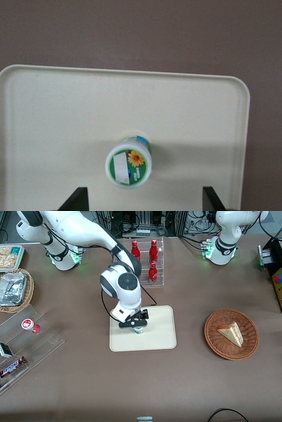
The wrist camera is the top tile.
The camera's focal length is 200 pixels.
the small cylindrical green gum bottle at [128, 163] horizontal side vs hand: left
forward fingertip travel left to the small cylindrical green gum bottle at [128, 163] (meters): 0.070
